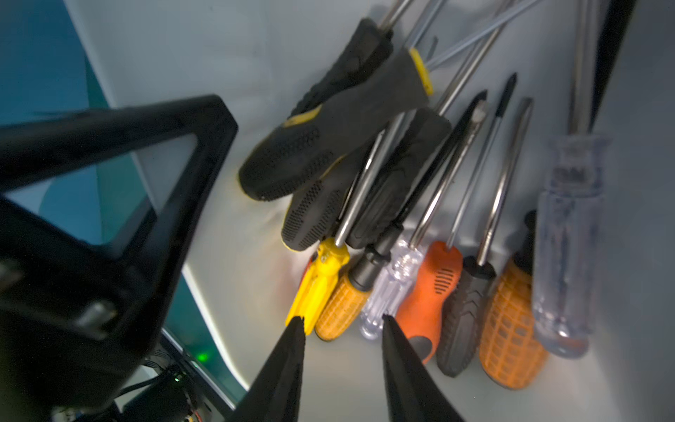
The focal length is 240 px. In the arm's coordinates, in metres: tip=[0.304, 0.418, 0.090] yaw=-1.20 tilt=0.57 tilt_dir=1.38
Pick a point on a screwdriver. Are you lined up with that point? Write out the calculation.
Screwdriver: pixel (465, 305)
Where the gripper would land: (385, 287)
Error right in the image ≈ 0.041 m
Error up in the image ≈ 0.000 m
Image right, in the arm's axes = (cos(yaw), sin(yaw)) = (cos(-1.20), sin(-1.20)) = (0.362, -0.932)
Image up, in the arm's axes = (-sin(yaw), cos(yaw)) = (0.932, 0.362)
Move = error right * image right + error up * image up = 0.041 * (0.362, -0.932) + 0.000 * (0.932, 0.362) = (0.015, -0.038) m
New position = tip + move = (0.304, 0.418) + (0.015, -0.038) = (0.319, 0.380) m
Length of the move = sqrt(0.015^2 + (-0.038)^2) = 0.041 m
Lined up (within 0.02 m)? 0.041 >= 0.02, so no
